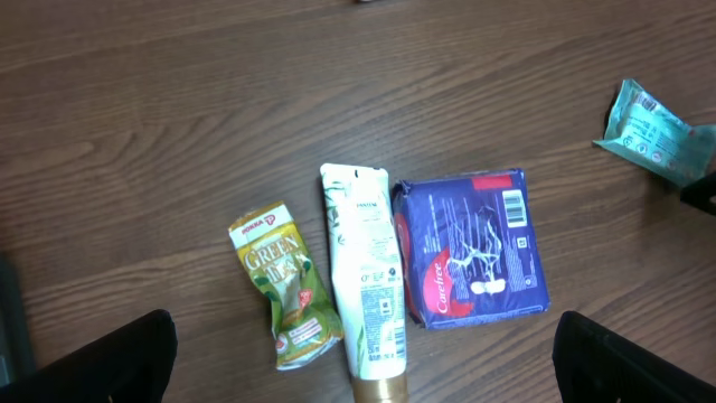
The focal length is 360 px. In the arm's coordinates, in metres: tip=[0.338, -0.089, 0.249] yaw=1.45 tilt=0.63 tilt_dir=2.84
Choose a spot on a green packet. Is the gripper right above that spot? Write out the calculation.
Green packet: at (272, 251)
Where the gripper would land: (324, 283)
Gap right in the image ≈ -0.044 m
Gap up in the image ≈ 0.027 m
Image right, in the arm's axes = (cos(yaw), sin(yaw)) = (cos(1.45), sin(1.45)) = (0.121, 0.993)
Image up, in the arm's axes = (-sin(yaw), cos(yaw)) = (-0.993, 0.121)
Move = gap right · image right + gap up · image up = -0.044 · (0.121, 0.993) + 0.027 · (-0.993, 0.121) = (-0.032, -0.040) m
Goal = tip + move = (0.338, -0.089) + (-0.032, -0.040) = (0.306, -0.129) m
Distance to move = √((-0.032)² + (-0.040)²) = 0.051 m
Lined up (within 0.02 m)? 0.051 ≥ 0.02, so no
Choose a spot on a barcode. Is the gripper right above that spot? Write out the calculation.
Barcode: at (516, 212)
Where the gripper would land: (324, 283)
Gap right in the image ≈ 0.166 m
Gap up in the image ≈ 0.063 m
Image right, in the arm's axes = (cos(yaw), sin(yaw)) = (cos(1.45), sin(1.45)) = (0.121, 0.993)
Image up, in the arm's axes = (-sin(yaw), cos(yaw)) = (-0.993, 0.121)
Move = gap right · image right + gap up · image up = 0.166 · (0.121, 0.993) + 0.063 · (-0.993, 0.121) = (-0.042, 0.172) m
Goal = tip + move = (0.338, -0.089) + (-0.042, 0.172) = (0.296, 0.083) m
Distance to move = √((-0.042)² + 0.172²) = 0.177 m
Lined up (within 0.02 m)? 0.177 ≥ 0.02, so no
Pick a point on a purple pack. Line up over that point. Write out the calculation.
Purple pack: at (476, 284)
Where the gripper would land: (324, 283)
Gap right in the image ≈ 0.127 m
Gap up in the image ≈ 0.001 m
Image right, in the arm's axes = (cos(yaw), sin(yaw)) = (cos(1.45), sin(1.45)) = (0.121, 0.993)
Image up, in the arm's axes = (-sin(yaw), cos(yaw)) = (-0.993, 0.121)
Move = gap right · image right + gap up · image up = 0.127 · (0.121, 0.993) + 0.001 · (-0.993, 0.121) = (0.014, 0.126) m
Goal = tip + move = (0.338, -0.089) + (0.014, 0.126) = (0.352, 0.037) m
Distance to move = √(0.014² + 0.126²) = 0.127 m
Lined up before moving (within 0.02 m)? 0.127 ≥ 0.02, so no
